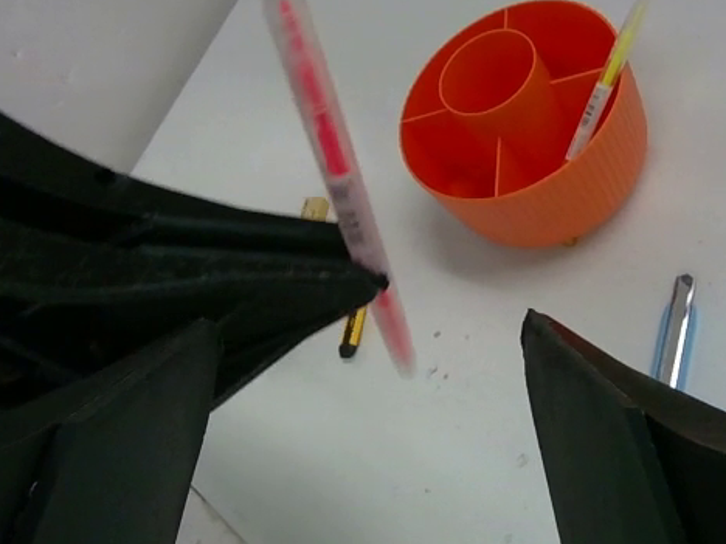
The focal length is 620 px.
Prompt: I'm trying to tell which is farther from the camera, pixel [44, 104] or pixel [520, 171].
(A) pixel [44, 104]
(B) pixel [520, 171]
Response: A

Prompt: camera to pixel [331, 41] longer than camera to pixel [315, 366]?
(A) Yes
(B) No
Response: A

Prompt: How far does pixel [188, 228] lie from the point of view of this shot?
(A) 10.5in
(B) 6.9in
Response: B

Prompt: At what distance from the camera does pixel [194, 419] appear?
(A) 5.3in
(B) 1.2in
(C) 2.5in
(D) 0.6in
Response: A

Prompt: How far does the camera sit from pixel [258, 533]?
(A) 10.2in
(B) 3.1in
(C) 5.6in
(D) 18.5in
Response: D

